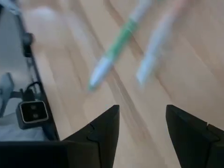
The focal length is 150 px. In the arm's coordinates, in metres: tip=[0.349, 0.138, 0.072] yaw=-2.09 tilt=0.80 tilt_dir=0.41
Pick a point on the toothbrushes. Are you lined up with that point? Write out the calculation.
Toothbrushes: pixel (117, 42)
Where the gripper would land, going straight down: (177, 106)
Offset right in the picture ≈ -0.074 m
Offset up in the picture ≈ 0.083 m
Picture right, in the arm's axes = (cos(yaw), sin(yaw)) = (cos(-2.09), sin(-2.09)) = (-0.496, -0.868)
Picture up, in the arm's axes = (-sin(yaw), cos(yaw)) = (0.868, -0.496)
Move = offset right × picture right + offset up × picture up = -0.074 × (-0.496, -0.868) + 0.083 × (0.868, -0.496) = (0.109, 0.023) m
New position = tip + move = (0.349, 0.138) + (0.109, 0.023) = (0.458, 0.161) m
Distance to move = √(0.109² + 0.023²) = 0.111 m
Lined up (within 0.02 m)? 0.111 ≥ 0.02, so no
